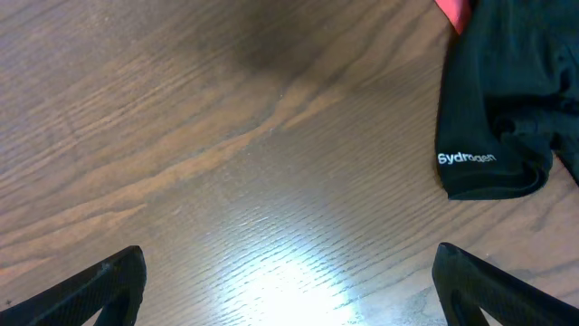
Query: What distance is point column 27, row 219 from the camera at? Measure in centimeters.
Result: 26.8 centimeters
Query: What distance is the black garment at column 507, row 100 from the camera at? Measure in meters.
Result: 0.239 meters
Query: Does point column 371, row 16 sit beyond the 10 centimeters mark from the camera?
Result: Yes
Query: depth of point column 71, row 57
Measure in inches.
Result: 10.3 inches
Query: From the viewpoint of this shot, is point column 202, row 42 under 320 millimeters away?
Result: Yes
